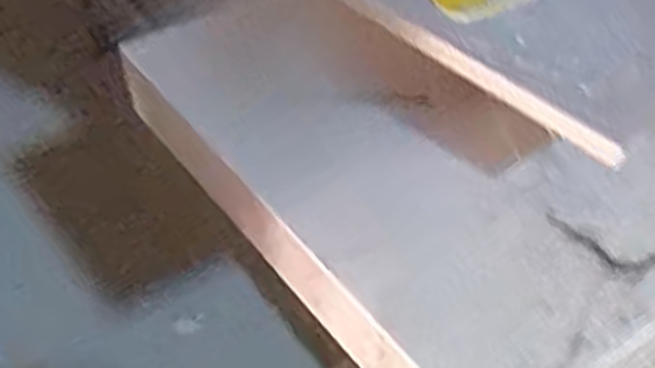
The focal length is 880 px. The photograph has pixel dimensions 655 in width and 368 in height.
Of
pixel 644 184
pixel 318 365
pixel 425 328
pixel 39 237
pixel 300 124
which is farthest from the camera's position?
pixel 39 237

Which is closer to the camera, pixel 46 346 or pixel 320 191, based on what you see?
pixel 320 191

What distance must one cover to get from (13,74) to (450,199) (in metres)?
1.346

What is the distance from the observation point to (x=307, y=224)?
1.187 feet

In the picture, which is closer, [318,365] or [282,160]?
[282,160]

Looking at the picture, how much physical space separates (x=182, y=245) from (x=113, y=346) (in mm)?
211

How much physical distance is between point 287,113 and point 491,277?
0.134 m

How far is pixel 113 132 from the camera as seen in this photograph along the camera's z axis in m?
1.603

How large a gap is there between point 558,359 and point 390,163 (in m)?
0.125

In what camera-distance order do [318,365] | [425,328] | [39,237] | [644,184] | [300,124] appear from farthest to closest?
1. [39,237]
2. [318,365]
3. [300,124]
4. [644,184]
5. [425,328]

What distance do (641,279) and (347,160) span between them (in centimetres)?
14.0

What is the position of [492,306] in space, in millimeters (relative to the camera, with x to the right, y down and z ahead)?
(63, 47, 326)

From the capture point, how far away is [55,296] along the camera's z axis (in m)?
1.401

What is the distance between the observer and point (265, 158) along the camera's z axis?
1.289 feet

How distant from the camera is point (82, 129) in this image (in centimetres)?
159.0

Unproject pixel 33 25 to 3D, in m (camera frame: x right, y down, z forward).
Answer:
(-0.482, -0.263, 1.609)

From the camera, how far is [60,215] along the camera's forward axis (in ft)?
4.904

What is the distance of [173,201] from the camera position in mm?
1551

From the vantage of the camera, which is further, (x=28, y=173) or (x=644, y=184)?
(x=28, y=173)

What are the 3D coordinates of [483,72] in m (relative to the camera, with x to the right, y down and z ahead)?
(0.057, -0.041, 0.318)

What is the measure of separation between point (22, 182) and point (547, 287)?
130.4 centimetres

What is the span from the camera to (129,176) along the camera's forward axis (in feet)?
5.143

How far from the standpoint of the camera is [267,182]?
382 mm
